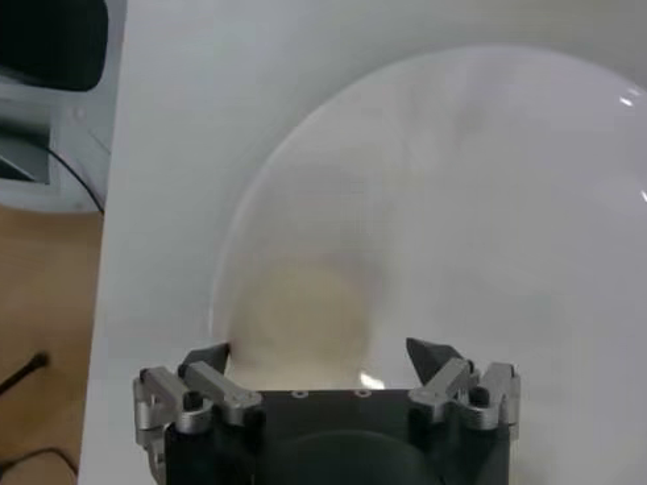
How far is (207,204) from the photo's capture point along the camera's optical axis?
254mm

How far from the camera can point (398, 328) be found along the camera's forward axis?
0.841 ft

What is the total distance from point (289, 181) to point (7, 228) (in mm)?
980

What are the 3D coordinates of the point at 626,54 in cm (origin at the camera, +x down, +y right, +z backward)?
(-11.2, 18.0, -26.8)

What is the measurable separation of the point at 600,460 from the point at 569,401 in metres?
0.041

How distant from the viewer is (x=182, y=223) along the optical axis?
0.253 m

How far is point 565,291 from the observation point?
26.1 centimetres

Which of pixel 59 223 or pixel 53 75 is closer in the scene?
pixel 53 75

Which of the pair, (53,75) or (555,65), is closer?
(555,65)

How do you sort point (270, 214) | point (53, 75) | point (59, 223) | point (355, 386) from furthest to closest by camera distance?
1. point (59, 223)
2. point (53, 75)
3. point (355, 386)
4. point (270, 214)

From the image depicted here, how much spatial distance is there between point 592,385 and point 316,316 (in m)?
0.170

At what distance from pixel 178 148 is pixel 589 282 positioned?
0.833 ft

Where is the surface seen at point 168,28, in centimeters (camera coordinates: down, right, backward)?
(-12.5, -9.2, -25.1)

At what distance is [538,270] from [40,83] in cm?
78.7

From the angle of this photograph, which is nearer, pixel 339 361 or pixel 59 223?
pixel 339 361

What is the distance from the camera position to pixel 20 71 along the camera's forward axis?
655 mm

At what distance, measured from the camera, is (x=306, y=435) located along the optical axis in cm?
13.8

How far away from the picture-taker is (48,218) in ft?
3.049

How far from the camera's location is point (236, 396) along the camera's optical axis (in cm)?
15.3

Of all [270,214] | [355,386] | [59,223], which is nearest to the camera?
[270,214]

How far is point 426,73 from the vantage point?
0.770 ft

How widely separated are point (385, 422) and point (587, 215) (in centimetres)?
18.7

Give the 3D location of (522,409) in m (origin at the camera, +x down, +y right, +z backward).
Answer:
(0.099, 0.118, -0.262)
